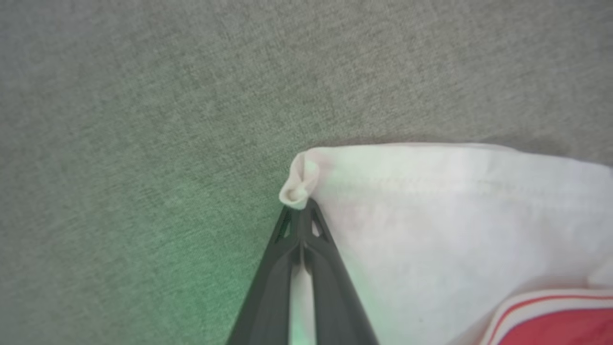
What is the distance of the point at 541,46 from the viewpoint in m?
0.086

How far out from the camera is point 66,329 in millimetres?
91

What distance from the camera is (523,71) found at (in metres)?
0.088

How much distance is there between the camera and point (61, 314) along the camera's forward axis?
0.090 metres

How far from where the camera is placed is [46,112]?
3.06 inches

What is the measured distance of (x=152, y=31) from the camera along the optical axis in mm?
83

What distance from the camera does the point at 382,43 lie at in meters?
0.085
